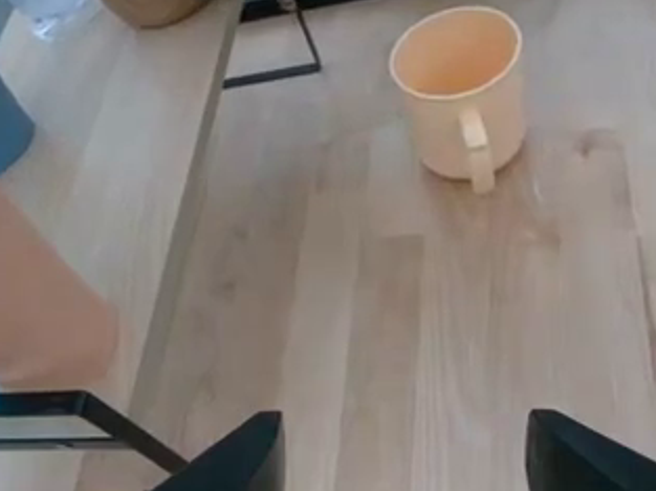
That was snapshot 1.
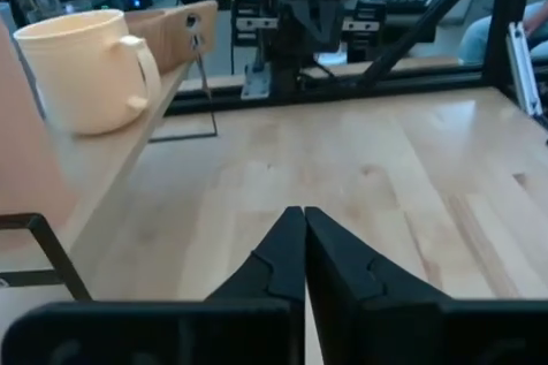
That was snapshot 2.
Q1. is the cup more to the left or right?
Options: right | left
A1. left

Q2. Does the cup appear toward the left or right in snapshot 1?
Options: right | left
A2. right

